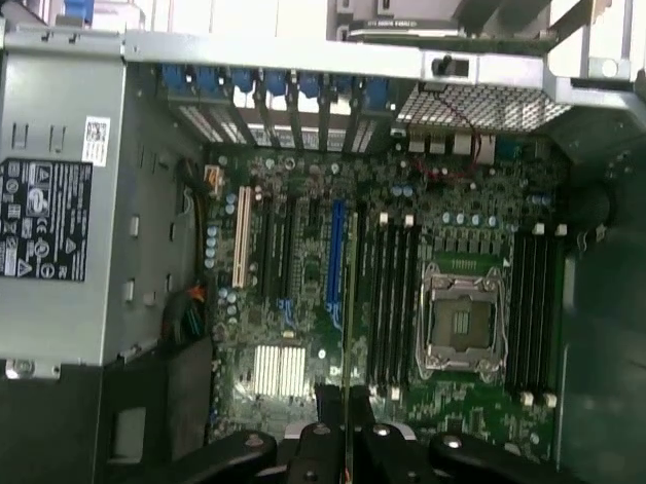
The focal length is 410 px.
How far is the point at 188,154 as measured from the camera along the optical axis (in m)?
0.321

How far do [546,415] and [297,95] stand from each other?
0.344 meters

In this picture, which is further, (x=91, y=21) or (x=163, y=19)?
(x=163, y=19)

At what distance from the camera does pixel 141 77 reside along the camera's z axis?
0.234m

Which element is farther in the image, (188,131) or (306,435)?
(188,131)

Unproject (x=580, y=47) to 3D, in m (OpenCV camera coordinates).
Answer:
(0.249, -0.188, 0.389)

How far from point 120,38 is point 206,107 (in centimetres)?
6.3

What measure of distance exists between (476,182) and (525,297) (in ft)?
0.366

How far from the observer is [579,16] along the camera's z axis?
0.277 meters

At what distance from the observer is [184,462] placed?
8.7 centimetres

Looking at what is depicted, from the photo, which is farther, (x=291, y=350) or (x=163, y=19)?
(x=163, y=19)

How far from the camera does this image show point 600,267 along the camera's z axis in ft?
1.045

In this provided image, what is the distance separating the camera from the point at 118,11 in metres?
0.249

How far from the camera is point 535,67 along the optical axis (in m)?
0.214

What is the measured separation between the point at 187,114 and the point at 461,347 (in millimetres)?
292

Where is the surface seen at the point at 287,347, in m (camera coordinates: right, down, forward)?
(-0.031, 0.093, 0.353)

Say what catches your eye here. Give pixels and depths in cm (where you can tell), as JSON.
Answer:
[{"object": "cpu socket", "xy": [458, 315], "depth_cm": 35.6}, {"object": "motherboard", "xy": [294, 263], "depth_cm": 36.0}, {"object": "ram", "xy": [350, 305]}]

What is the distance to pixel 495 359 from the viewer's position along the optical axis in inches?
13.95
